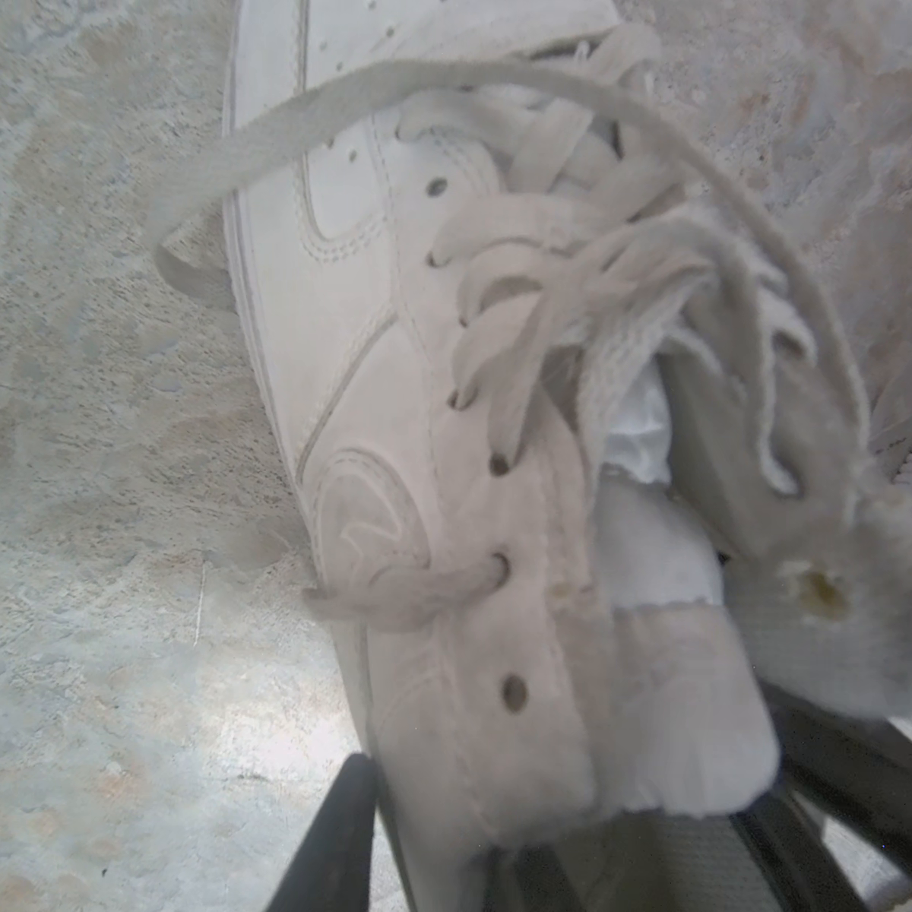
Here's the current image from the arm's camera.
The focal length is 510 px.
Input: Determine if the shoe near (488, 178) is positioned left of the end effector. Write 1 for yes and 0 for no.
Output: 0
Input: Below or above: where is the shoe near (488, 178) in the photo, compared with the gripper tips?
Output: The shoe near (488, 178) appears above the gripper tips in the photo.
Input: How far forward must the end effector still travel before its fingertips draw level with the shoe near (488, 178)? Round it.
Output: 0.05 m in the pointing direction.
